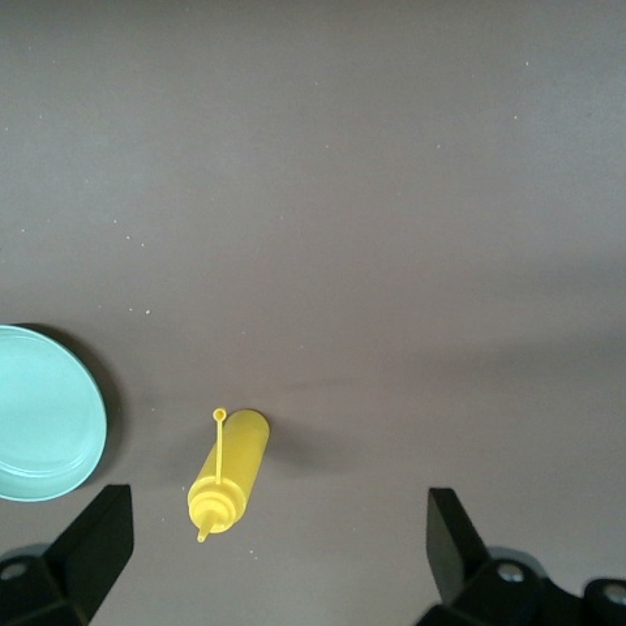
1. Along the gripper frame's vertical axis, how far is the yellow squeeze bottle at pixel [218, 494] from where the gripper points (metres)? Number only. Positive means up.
-0.044
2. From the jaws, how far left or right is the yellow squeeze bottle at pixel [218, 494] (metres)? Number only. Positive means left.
+0.040
